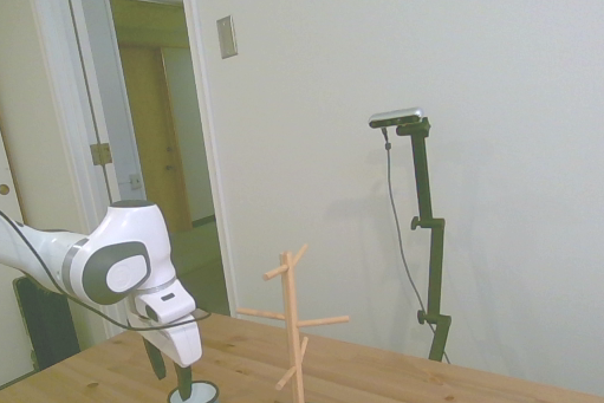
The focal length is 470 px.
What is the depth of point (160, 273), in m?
0.72
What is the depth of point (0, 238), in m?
0.62
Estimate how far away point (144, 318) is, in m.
0.76
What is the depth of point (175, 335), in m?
0.70
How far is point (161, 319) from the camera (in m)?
0.69
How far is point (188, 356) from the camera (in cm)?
71.9
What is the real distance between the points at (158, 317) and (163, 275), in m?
0.07
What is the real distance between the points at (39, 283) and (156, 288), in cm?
17.2
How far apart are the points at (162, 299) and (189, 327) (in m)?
0.06
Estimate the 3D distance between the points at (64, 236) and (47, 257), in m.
0.04
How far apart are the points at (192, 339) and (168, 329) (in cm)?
4.2
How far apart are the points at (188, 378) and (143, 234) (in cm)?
26.4
